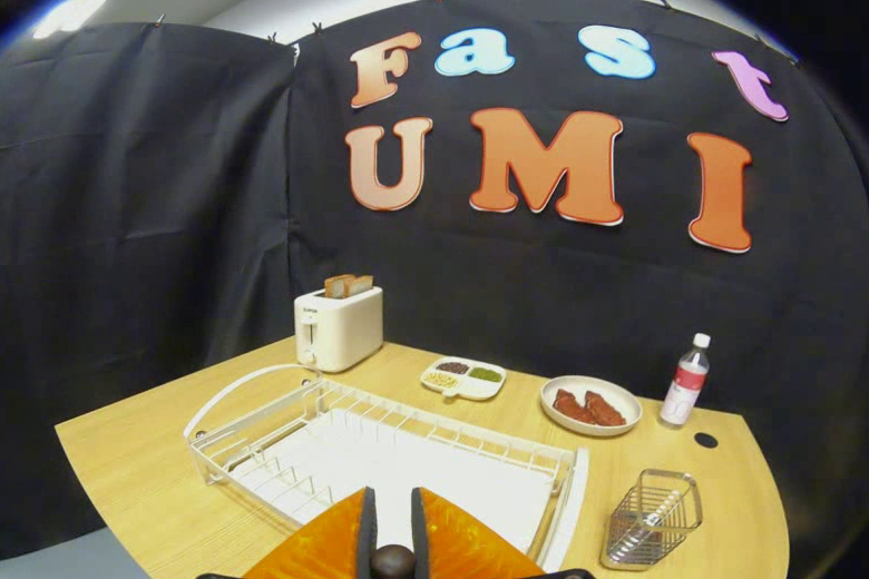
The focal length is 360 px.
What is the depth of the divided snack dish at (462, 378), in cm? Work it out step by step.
Real size ≈ 16.5 cm
Edges: (421, 372), (502, 385)
Apparent size = √((502 − 421)² + (385 − 372)²) = 82 px
Distance from the camera = focal length × real size / apparent size = 360 × 16.5 / 82 = 72.4 cm
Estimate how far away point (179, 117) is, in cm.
76.5
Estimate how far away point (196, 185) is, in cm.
89.5
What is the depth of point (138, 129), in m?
0.69
